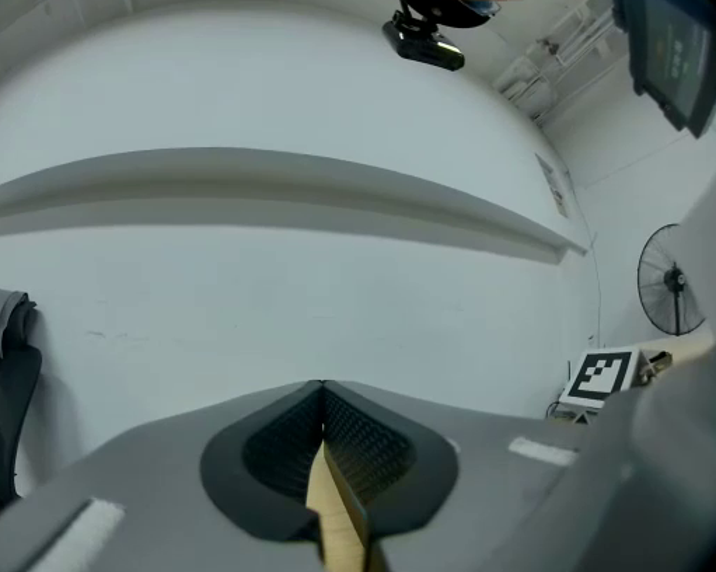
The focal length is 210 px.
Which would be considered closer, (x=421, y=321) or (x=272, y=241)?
(x=272, y=241)

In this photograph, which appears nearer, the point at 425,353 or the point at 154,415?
the point at 154,415

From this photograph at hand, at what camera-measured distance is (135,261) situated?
1.411 ft

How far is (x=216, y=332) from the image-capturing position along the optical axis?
1.656ft

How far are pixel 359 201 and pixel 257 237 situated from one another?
0.398 m

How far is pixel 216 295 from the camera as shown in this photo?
0.523m

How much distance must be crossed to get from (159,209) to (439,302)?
1.067m

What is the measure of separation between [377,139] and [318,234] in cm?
38.9

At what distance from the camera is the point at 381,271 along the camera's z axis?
75.0cm

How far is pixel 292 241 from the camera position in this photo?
0.641 meters

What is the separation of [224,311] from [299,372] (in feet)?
0.918

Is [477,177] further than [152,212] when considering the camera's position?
Yes

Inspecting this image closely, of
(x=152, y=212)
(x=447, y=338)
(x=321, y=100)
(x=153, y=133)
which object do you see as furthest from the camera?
(x=447, y=338)

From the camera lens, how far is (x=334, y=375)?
617mm

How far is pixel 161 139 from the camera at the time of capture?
0.363 m

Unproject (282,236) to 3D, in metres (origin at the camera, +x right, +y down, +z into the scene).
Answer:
(-0.238, -0.160, 0.632)

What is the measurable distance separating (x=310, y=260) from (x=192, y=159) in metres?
0.476

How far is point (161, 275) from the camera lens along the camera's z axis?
46.3 centimetres

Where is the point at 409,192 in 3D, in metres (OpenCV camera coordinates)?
(0.201, -0.349, 0.759)

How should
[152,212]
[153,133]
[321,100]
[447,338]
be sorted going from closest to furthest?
[153,133] < [152,212] < [321,100] < [447,338]

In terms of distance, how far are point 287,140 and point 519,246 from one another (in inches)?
55.26

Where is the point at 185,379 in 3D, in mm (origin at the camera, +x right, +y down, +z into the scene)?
(-471, 266, 444)

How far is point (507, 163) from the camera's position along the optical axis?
1.044 meters
